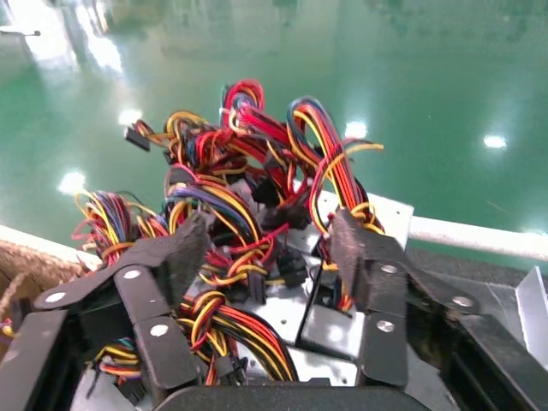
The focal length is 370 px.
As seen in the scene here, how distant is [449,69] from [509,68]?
313 millimetres

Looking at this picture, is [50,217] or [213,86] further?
[213,86]

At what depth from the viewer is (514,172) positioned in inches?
68.32

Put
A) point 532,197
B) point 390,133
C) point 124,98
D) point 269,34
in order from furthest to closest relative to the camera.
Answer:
point 269,34 → point 124,98 → point 390,133 → point 532,197

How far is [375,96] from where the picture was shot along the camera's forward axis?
7.270 feet

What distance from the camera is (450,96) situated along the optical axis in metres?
2.157

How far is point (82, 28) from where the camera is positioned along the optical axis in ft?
10.902

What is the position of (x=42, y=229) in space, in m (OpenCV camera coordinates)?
(-1.094, 0.115, 1.670)

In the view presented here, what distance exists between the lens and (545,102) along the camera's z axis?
204.8cm

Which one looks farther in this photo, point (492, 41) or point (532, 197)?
point (492, 41)

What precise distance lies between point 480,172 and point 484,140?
230 millimetres

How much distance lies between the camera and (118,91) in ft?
8.185

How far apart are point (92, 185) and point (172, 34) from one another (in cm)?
181.6

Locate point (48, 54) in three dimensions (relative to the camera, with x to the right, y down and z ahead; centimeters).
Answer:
(-190.8, -128.1, 300.1)

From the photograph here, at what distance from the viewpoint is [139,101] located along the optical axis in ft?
7.817

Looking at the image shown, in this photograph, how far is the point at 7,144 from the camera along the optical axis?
85.21 inches

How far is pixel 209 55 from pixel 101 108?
90.0cm

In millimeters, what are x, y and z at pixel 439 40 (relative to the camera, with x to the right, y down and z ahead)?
(1099, -1101, 2590)

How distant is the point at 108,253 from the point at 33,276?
0.646 ft

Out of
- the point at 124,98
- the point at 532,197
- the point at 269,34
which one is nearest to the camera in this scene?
the point at 532,197

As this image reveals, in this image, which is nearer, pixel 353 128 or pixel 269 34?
pixel 353 128

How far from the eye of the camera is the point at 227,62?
2.648 metres

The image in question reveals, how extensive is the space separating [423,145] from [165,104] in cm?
152.0
